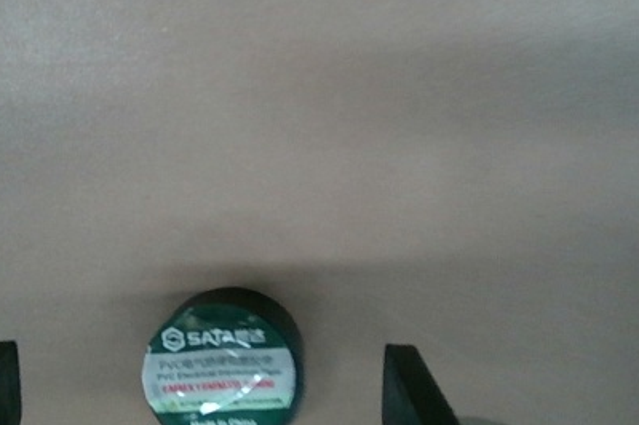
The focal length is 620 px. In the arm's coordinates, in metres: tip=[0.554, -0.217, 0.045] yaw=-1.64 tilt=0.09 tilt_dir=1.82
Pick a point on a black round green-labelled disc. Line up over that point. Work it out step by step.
Black round green-labelled disc: at (224, 369)
Where the gripper would land: (216, 334)
Error right in the image: about 0.002 m
Error up in the image: about -0.012 m
Image right, in the arm's axes = (cos(yaw), sin(yaw)) = (cos(-1.64), sin(-1.64)) = (-0.069, -0.998)
Image up, in the arm's axes = (-sin(yaw), cos(yaw)) = (0.998, -0.069)
Move = error right * image right + error up * image up = 0.002 * (-0.069, -0.998) + (-0.012) * (0.998, -0.069) = (-0.012, -0.001) m
New position = tip + move = (0.554, -0.217) + (-0.012, -0.001) = (0.542, -0.218) m
Distance to move = sqrt((-0.012)^2 + (-0.001)^2) = 0.012 m
Already lined up (within 0.02 m)? 0.012 < 0.02, so yes
